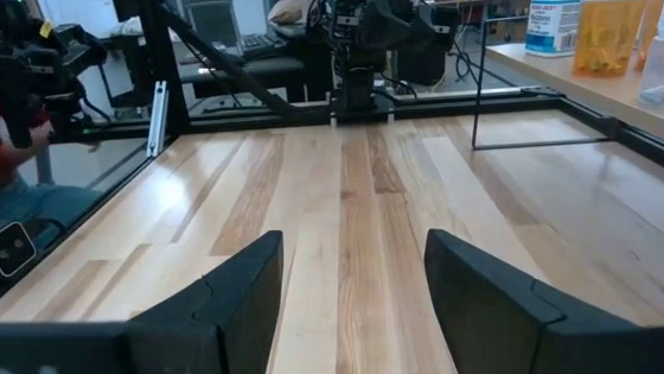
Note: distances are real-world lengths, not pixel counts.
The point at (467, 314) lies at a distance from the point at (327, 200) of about 39 centimetres.
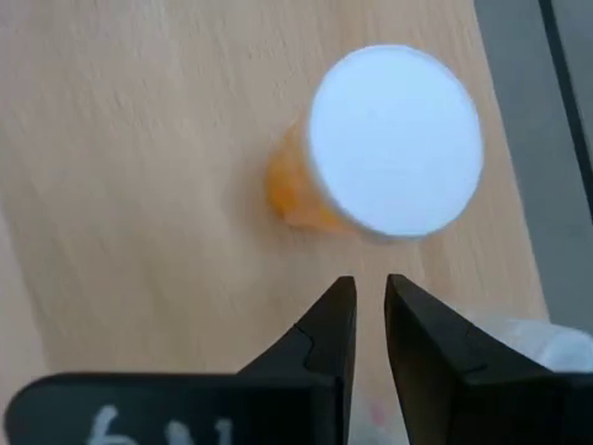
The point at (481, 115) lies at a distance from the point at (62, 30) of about 16 centimetres.
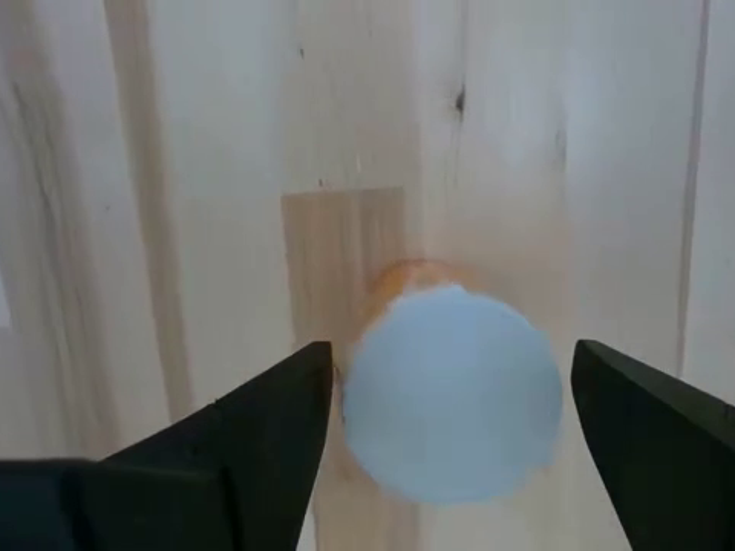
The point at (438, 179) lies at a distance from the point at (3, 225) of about 13 centimetres.
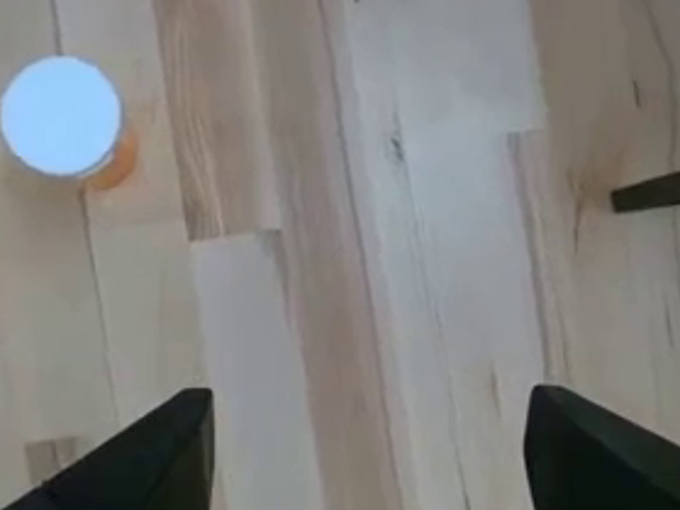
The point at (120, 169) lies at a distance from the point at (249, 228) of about 6 centimetres.
